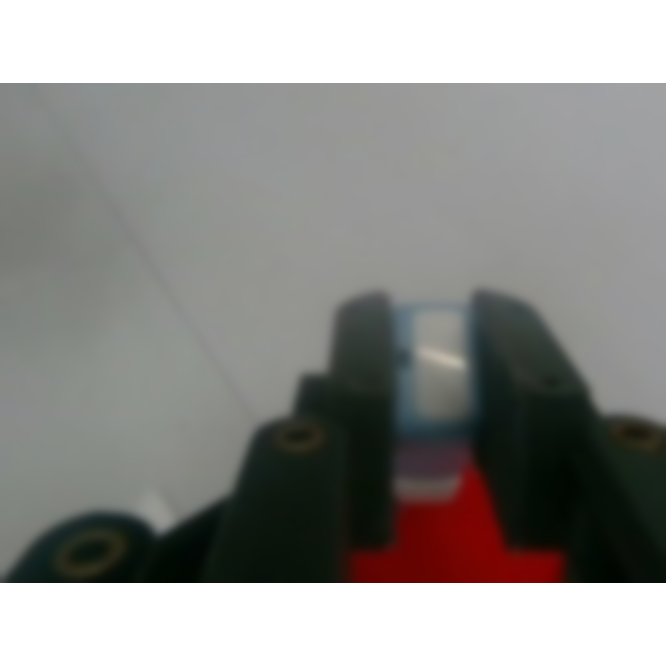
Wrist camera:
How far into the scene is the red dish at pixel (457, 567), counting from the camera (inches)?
Roughly 6 inches from the viewpoint.
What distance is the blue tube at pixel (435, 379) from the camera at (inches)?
It's about 4 inches away.
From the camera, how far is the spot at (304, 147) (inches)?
The camera is 10 inches from the spot at (304, 147).
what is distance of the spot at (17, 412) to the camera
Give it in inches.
Roughly 8 inches from the viewpoint.
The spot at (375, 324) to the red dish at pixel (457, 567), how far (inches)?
About 3 inches.
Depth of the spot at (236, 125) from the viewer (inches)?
Roughly 10 inches.
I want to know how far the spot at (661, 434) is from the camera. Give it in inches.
About 3 inches.
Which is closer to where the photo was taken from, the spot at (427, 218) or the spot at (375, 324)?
the spot at (375, 324)
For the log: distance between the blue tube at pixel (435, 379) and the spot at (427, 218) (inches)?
Roughly 6 inches in a straight line.
